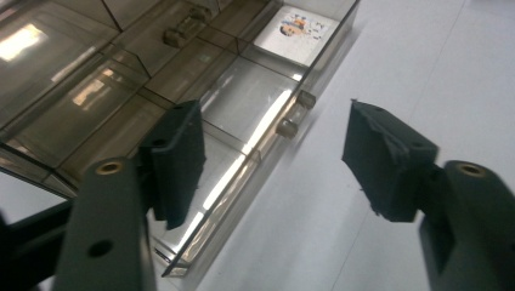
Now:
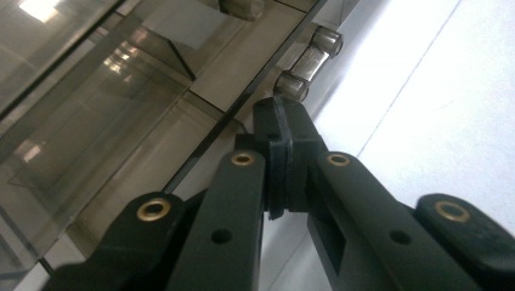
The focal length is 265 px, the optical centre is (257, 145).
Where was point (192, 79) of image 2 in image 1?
[149, 78]
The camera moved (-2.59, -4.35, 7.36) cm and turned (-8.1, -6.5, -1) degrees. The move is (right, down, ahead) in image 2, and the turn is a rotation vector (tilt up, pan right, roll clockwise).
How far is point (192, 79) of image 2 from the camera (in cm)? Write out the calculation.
In image 1: (149, 78)
Lens distortion: small
Without the rotation = (149, 78) rotated by (8.1, 6.5, 1) degrees = (180, 38)
Disparity in y = 38 − 79 = -41 px
Pixels from centre = 38 − 145 = -107 px
Depth = (focal length × move down − pixels from centre × move ahead) / disparity = (265 × (-4.35) − (-107) × 7.36) / (-41) = (-1152.75 − (-787.52)) / (-41) = -365.23 / (-41) = 8.9 cm
